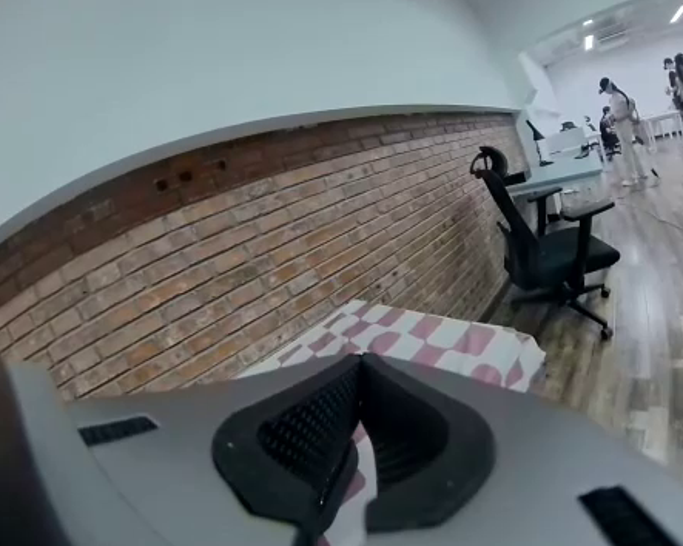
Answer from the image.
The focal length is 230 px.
| the black office chair at (552, 246) distance to camera | 97.9 centimetres |
| far object the surface at (417, 352) vs the surface at (173, 369) | the surface at (173, 369) |
| the surface at (569, 192)/the surface at (285, 53) farther from lens | the surface at (569, 192) |
| the black office chair at (552, 246) to the surface at (322, 455) dist | 148.0 centimetres |
